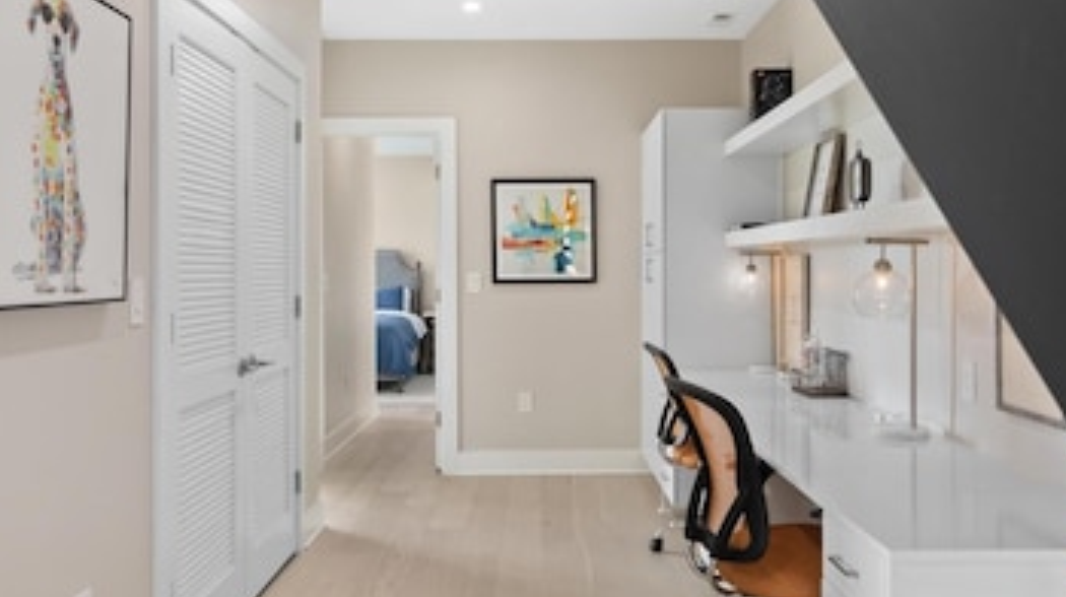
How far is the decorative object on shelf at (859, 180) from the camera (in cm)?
392.7
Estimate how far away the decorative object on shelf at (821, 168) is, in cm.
429.7
